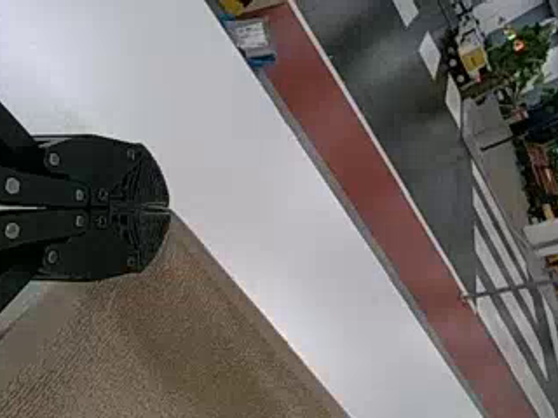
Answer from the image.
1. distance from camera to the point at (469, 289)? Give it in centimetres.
That's 358.1 cm.
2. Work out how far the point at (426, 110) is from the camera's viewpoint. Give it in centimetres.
478.6 cm or so.
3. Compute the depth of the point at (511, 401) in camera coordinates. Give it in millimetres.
The point at (511, 401) sits about 3433 mm away.
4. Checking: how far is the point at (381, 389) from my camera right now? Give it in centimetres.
That's 43.0 cm.
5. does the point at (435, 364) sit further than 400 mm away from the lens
Yes.
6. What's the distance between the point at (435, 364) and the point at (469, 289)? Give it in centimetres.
About 350.0 cm apart.
